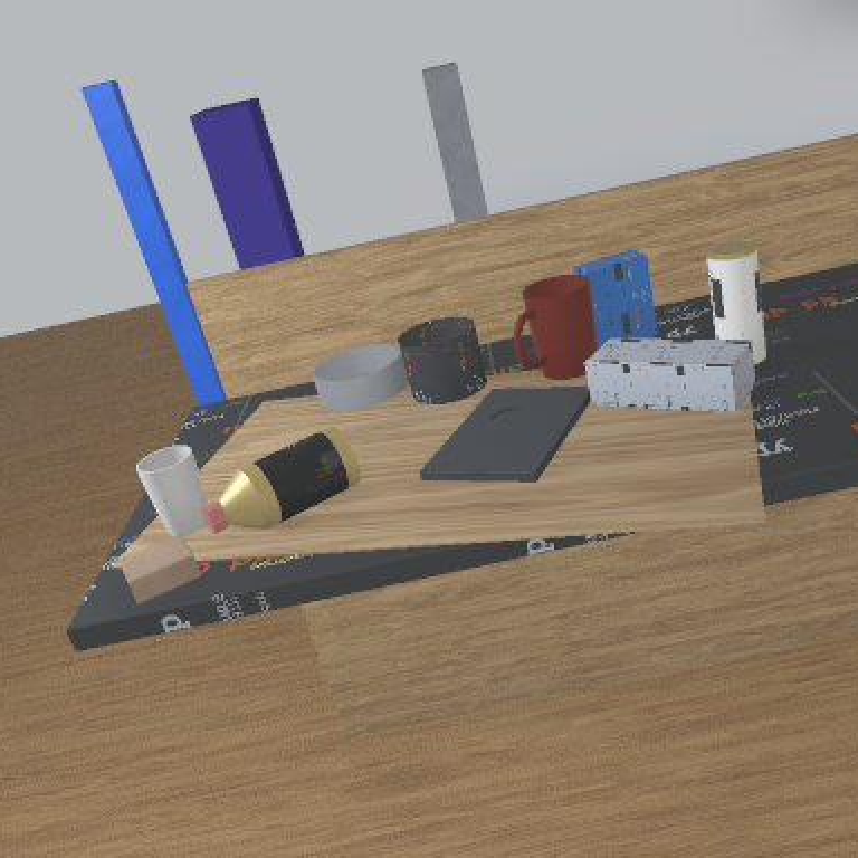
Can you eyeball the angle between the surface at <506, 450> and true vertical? 90°
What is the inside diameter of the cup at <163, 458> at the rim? 2.0 inches
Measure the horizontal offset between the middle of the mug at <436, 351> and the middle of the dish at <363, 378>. 4.9 inches
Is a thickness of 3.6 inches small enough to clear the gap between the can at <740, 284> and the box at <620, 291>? Yep
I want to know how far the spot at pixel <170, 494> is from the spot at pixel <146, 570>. 4.0 inches
